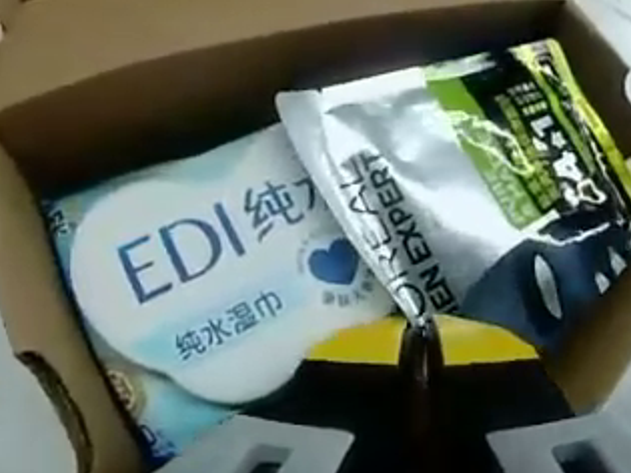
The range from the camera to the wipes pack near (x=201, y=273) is 0.119m.
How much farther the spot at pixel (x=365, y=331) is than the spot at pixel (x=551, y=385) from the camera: 0.035m.
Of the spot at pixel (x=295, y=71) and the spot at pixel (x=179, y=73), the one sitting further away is the spot at pixel (x=295, y=71).
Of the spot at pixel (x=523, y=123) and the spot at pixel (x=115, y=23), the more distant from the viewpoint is the spot at pixel (x=523, y=123).
